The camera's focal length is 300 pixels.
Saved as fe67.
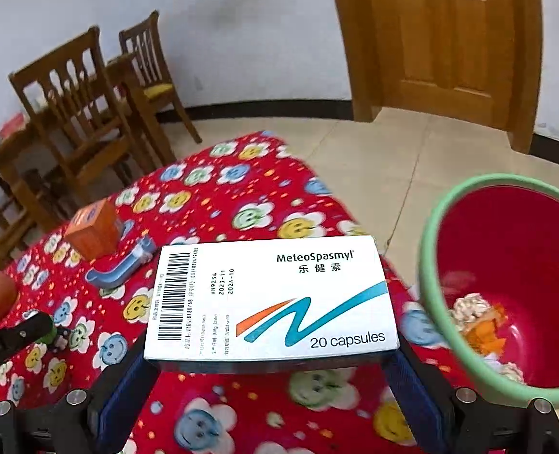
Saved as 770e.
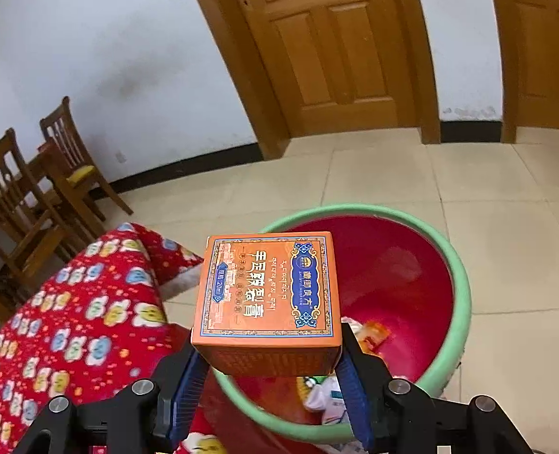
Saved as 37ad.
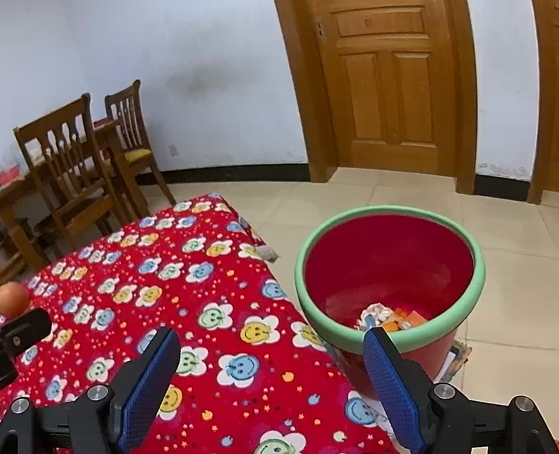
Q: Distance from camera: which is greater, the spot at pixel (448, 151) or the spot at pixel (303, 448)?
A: spot at pixel (448, 151)
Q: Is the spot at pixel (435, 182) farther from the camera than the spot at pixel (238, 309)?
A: Yes.
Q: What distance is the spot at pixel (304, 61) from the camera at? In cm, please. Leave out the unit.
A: 145.3
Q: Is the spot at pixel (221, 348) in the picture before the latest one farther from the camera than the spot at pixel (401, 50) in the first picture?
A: No.
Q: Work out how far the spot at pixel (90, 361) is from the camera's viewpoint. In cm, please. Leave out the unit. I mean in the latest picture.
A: 26.1
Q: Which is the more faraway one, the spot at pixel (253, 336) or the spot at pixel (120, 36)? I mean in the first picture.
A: spot at pixel (120, 36)
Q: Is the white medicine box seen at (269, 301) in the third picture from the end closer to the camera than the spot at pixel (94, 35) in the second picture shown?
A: Yes.
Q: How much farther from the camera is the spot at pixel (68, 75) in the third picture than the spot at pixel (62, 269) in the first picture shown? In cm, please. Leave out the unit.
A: 170.8
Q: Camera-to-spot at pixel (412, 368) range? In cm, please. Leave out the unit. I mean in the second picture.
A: 36.8
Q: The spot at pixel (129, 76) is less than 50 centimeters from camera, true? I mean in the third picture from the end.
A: No.
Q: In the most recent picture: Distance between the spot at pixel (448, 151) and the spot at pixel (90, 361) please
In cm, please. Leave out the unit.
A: 185.7
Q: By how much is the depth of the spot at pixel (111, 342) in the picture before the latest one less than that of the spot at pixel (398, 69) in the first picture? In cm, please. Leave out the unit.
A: 115.9
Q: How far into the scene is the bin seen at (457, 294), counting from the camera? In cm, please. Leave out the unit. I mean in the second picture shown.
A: 19.1
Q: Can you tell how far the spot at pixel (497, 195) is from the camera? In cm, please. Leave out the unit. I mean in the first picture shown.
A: 26.6
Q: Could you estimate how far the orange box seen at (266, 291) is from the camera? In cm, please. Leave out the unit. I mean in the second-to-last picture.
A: 9.4
